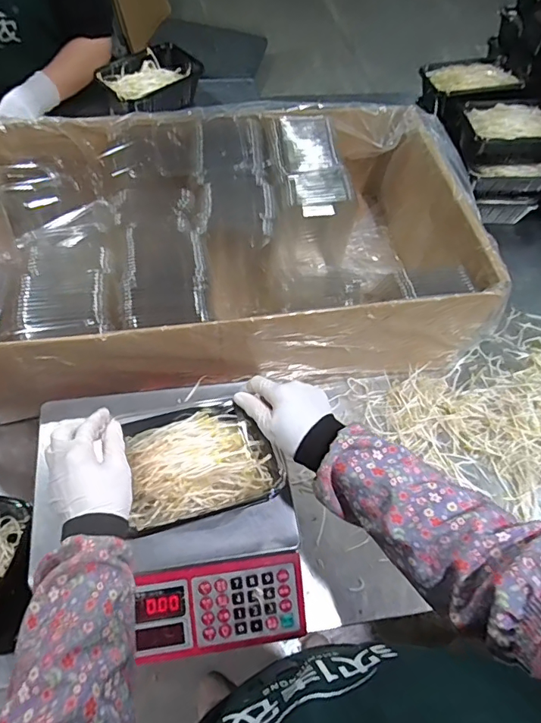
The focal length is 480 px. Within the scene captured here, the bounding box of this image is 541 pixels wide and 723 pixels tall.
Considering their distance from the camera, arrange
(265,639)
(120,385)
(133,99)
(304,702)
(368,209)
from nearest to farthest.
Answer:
1. (304,702)
2. (265,639)
3. (120,385)
4. (133,99)
5. (368,209)

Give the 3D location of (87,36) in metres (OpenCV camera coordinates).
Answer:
(-0.396, -0.701, 1.021)

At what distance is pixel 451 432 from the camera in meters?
0.734

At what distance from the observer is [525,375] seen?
0.804 meters

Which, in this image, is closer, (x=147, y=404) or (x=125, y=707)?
(x=125, y=707)

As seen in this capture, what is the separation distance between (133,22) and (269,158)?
2.093 m

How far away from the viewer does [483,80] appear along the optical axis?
2.905 feet

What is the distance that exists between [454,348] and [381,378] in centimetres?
12.1

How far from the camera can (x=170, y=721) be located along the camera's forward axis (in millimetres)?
1156

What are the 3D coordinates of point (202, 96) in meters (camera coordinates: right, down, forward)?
(-0.136, -0.526, 0.947)

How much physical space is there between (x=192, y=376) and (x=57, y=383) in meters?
0.171

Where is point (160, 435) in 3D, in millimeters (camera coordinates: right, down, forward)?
(-120, 80, 512)

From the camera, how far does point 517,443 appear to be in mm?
733

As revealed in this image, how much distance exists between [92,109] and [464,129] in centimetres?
76.6

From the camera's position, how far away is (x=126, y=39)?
228.0 cm

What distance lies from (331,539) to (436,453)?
20.6 centimetres

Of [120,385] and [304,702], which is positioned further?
[120,385]

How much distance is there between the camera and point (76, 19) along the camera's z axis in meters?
0.988

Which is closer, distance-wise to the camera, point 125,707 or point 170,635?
point 125,707

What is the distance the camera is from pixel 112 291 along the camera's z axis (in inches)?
23.41

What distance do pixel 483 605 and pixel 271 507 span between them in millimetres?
240

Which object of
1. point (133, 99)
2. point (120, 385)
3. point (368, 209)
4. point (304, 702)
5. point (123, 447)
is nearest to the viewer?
point (304, 702)

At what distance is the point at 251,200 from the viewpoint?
29.14 inches
